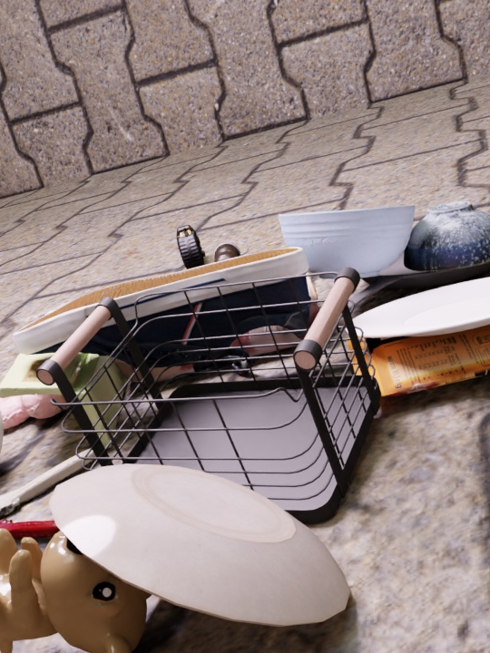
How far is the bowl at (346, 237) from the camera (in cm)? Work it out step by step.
Edge pixels: (282, 236), (412, 227)
True size ≈ 14.4 cm
Size in the image = sqrt((412 - 282)^2 + (236 - 227)^2) = 130 px
Focal length ≈ 830 px
Depth = focal length * true size / size in the image = 830 * 14.4 / 130 = 91.9 cm
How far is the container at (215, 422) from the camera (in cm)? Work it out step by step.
Edge pixels: (41, 381), (376, 381)
True size ≈ 26.6 cm
Size in the image = 376 - 41 = 335 px
Depth = focal length * true size / size in the image = 830 * 26.6 / 335 = 65.9 cm
